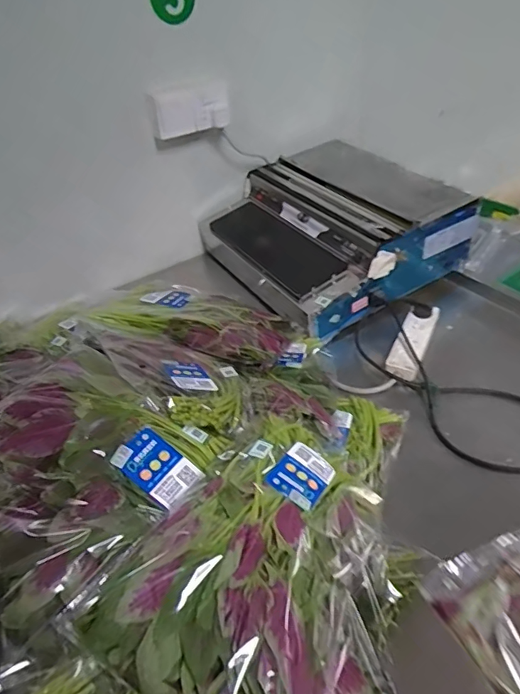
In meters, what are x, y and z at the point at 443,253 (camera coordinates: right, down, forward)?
(0.383, -0.195, 1.013)

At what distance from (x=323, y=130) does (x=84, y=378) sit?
1.041 meters

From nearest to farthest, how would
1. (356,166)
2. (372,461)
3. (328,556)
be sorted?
(328,556), (372,461), (356,166)

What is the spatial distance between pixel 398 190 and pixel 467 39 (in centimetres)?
73.8

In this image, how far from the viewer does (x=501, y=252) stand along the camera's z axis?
5.144 ft

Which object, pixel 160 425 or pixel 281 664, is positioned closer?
pixel 281 664

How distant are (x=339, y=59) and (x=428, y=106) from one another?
405 mm

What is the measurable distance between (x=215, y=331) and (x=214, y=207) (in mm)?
516

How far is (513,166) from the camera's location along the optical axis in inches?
72.14

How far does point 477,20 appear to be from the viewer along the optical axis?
145.2cm

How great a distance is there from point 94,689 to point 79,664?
3.2 cm

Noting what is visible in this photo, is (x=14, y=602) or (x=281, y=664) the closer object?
(x=281, y=664)

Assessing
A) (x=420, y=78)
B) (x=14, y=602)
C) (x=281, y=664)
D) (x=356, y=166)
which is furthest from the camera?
(x=420, y=78)

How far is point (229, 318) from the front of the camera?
87.0 cm

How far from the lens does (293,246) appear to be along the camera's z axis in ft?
3.383

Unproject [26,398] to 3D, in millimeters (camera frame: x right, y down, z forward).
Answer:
(-281, 62, 585)

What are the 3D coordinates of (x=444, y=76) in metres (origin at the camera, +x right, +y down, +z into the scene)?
(0.562, -0.824, 1.480)

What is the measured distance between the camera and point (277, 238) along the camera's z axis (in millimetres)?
1038

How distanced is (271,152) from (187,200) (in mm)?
293

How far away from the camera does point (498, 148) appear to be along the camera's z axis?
175.0cm

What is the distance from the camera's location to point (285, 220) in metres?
1.136

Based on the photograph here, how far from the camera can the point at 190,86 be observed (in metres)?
1.008

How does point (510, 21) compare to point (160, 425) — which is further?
point (510, 21)
